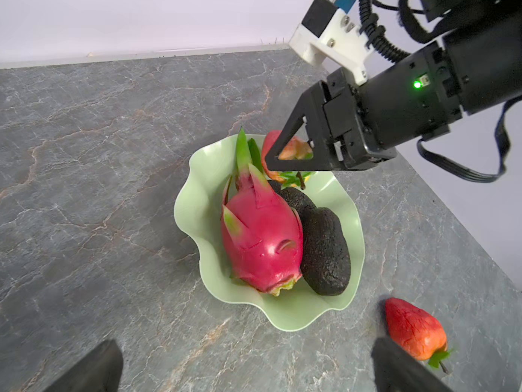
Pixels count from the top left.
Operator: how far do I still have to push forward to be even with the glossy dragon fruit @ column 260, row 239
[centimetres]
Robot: 14.1 centimetres
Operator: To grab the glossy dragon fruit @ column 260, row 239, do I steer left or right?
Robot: Right
